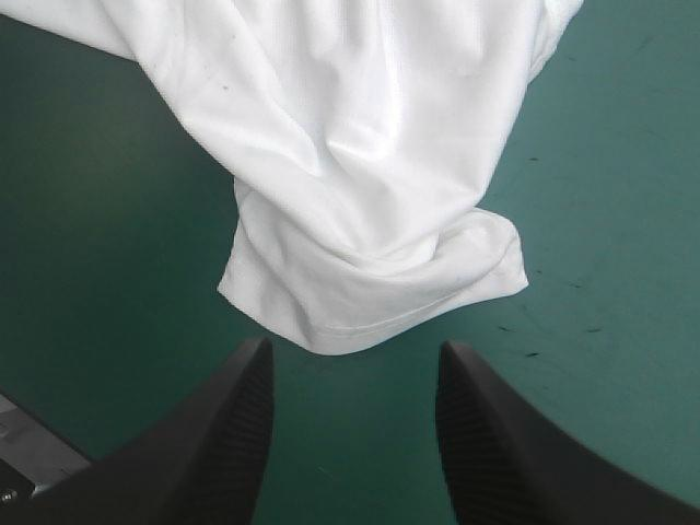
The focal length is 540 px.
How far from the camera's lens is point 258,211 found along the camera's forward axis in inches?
11.59

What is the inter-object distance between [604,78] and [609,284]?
106mm

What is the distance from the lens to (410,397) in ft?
0.93

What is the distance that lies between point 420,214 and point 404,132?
4.5 cm

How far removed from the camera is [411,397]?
0.931 ft

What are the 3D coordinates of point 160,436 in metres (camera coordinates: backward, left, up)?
(-0.079, 0.028, -0.029)

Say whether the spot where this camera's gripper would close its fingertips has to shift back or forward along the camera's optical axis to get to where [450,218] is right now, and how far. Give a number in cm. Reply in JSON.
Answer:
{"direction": "forward", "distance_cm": 15.8}

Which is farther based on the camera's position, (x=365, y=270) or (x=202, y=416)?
(x=365, y=270)

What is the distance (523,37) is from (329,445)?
0.772 feet

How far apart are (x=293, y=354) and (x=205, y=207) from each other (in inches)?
3.72

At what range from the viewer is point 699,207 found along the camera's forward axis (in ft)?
0.90

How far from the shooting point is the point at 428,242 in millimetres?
283

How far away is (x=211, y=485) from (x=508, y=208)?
23.6 centimetres

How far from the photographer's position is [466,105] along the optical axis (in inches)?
10.94

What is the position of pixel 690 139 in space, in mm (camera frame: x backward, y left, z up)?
(-275, -172, 49)

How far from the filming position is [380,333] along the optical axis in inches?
11.13

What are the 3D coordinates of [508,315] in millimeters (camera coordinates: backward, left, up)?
(-281, -82, -41)

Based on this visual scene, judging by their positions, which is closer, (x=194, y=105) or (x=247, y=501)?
(x=247, y=501)

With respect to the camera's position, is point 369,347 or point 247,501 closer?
point 247,501

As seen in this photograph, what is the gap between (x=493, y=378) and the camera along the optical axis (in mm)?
100

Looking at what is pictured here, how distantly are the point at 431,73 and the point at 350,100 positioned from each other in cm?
4.4

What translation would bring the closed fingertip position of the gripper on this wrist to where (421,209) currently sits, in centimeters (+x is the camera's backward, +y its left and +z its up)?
(-16.1, -3.7, 4.7)

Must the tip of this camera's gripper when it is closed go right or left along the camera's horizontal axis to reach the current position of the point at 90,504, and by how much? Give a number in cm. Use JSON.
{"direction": "left", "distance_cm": 3.0}

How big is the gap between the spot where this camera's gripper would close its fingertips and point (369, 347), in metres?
0.16

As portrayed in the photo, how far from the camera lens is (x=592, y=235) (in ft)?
0.91
